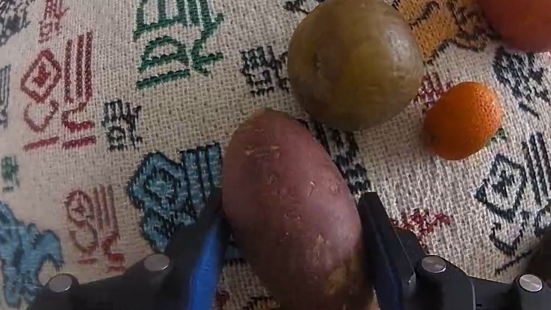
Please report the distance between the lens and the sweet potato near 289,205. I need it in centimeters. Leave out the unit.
9.0
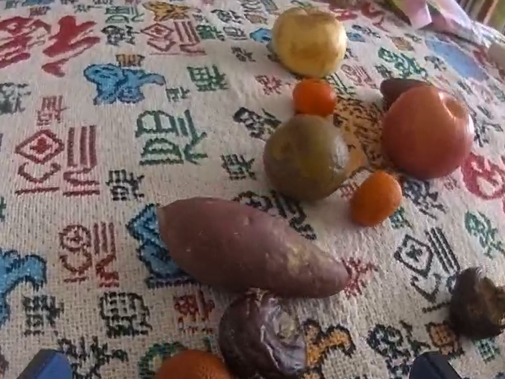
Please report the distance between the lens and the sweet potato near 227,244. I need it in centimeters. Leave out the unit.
17.1
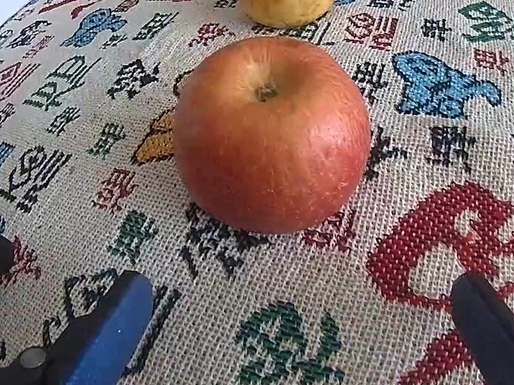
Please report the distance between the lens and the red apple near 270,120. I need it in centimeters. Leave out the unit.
10.9
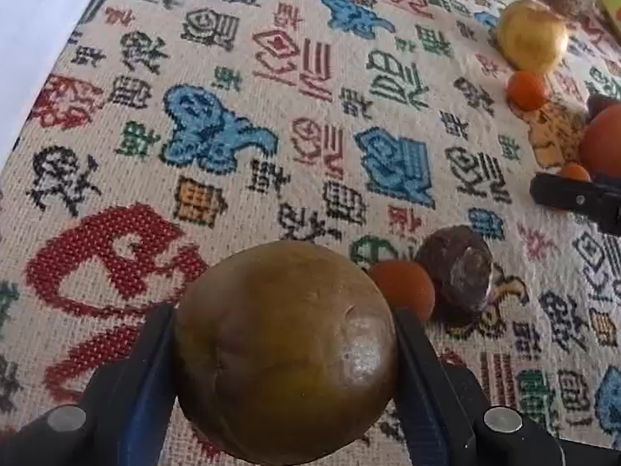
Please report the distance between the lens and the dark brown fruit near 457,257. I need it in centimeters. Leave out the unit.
21.3
